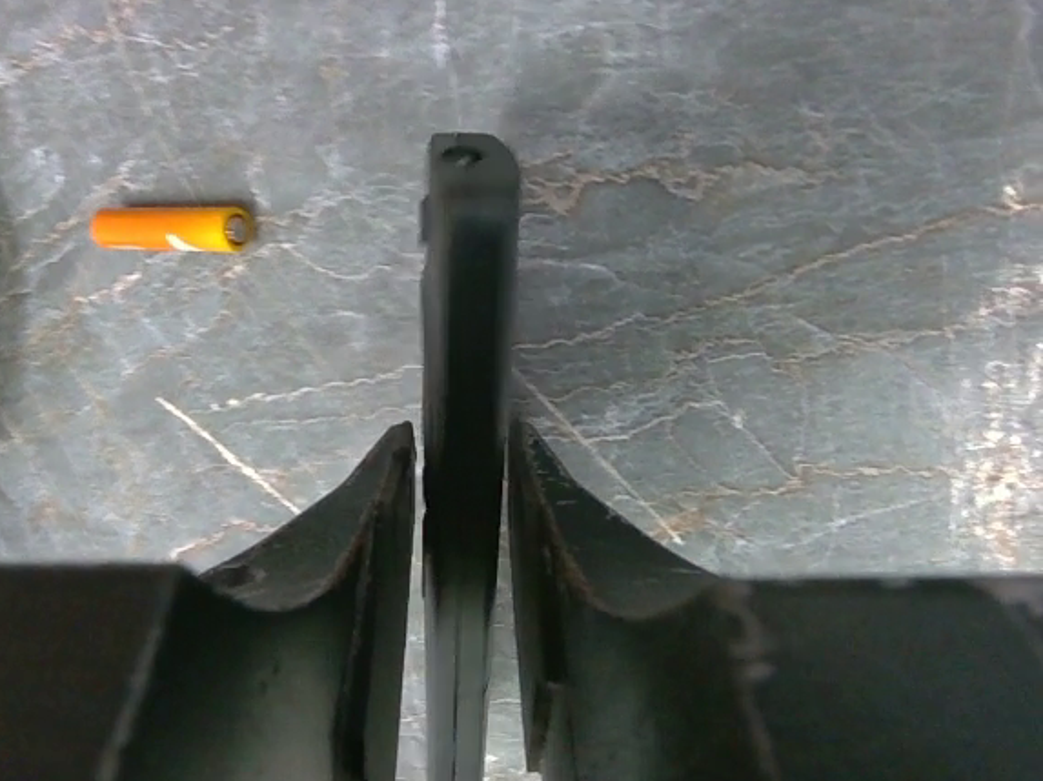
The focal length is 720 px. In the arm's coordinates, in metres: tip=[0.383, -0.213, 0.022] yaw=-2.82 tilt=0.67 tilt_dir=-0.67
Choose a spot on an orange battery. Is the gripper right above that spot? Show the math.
Orange battery: at (192, 230)
Where the gripper would land: (479, 425)
Gap right in the image ≈ -0.068 m
Gap up in the image ≈ 0.040 m
Image right, in the arm's axes = (cos(yaw), sin(yaw)) = (cos(-2.82), sin(-2.82)) = (-0.949, -0.316)
Image up, in the arm's axes = (-sin(yaw), cos(yaw)) = (0.316, -0.949)
Move = gap right × image right + gap up × image up = -0.068 × (-0.949, -0.316) + 0.040 × (0.316, -0.949) = (0.077, -0.016) m
Target = tip + move = (0.383, -0.213) + (0.077, -0.016) = (0.460, -0.229) m
Length of the move = √(0.077² + (-0.016)²) = 0.079 m
Lined up (within 0.02 m)? 0.079 ≥ 0.02, so no
